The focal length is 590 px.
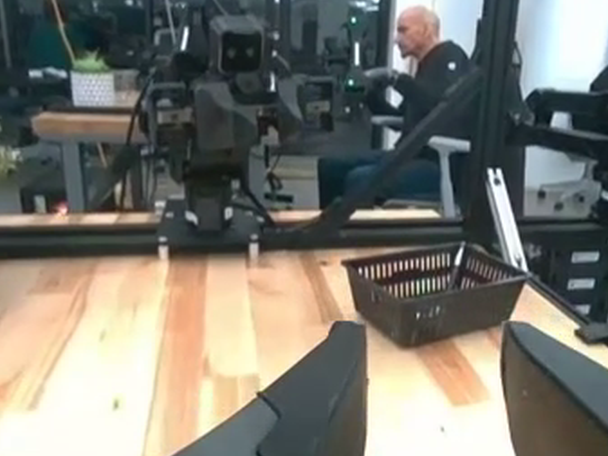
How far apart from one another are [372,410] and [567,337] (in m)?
0.23

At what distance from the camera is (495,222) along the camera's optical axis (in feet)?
2.41

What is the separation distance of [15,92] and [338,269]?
3429mm

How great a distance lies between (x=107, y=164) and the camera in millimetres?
2300

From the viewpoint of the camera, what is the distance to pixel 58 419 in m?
0.42

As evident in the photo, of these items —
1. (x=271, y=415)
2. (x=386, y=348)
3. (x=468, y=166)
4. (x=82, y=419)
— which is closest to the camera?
(x=271, y=415)

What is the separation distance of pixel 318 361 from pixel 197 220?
0.67 metres

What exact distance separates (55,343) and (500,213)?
51.6 cm

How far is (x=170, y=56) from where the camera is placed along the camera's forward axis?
25.28 inches

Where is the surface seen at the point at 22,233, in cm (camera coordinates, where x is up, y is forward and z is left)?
(-0.8, 76.5, 33.7)

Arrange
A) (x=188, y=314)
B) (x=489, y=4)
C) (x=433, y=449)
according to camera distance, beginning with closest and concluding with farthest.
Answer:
(x=433, y=449), (x=188, y=314), (x=489, y=4)

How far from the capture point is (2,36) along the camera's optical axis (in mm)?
3567

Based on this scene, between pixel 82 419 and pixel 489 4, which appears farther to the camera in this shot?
pixel 489 4

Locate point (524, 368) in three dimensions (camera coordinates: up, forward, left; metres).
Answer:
(-0.022, 0.088, -0.035)

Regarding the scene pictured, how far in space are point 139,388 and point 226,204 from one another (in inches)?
12.72

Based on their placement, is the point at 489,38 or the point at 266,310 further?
the point at 489,38

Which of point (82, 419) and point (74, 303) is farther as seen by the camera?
point (74, 303)

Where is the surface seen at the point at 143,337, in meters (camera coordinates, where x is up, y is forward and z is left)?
(-0.097, 0.535, 0.138)

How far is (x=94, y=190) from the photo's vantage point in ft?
7.18

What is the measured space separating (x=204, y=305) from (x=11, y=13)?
355.8cm

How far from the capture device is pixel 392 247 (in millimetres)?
780

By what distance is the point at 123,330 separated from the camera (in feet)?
1.79

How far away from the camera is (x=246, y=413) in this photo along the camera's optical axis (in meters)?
0.07
